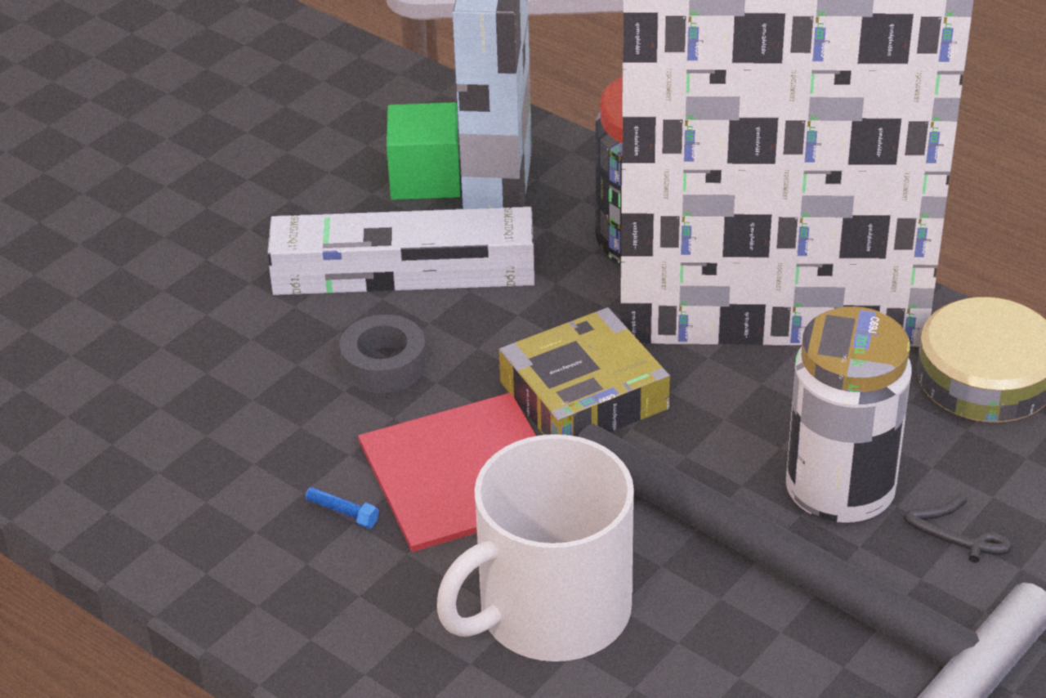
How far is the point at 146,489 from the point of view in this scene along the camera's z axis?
4.184 ft

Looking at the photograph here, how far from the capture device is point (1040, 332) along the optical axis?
51.58 inches

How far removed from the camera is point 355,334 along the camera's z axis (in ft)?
4.423

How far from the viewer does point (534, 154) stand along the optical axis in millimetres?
1519

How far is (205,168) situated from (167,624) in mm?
428

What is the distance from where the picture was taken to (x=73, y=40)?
1.644 metres

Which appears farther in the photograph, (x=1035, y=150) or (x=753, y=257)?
(x=1035, y=150)

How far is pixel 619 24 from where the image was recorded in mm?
3189

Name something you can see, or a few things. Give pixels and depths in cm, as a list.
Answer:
- tile (441,466): 127.7 cm
- bolt (345,507): 124.9 cm

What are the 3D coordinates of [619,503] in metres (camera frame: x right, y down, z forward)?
(0.053, 0.085, 1.171)

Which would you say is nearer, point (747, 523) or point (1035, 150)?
point (747, 523)

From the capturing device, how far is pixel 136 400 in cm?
133.5

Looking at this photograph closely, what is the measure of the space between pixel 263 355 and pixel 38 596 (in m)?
1.091

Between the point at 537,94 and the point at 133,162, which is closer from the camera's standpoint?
the point at 133,162

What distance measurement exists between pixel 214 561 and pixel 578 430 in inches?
9.10

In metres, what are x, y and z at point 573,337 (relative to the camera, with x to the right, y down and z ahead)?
(0.031, -0.007, 1.326)

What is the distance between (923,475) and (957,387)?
0.197 ft

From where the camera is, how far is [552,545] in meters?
1.110
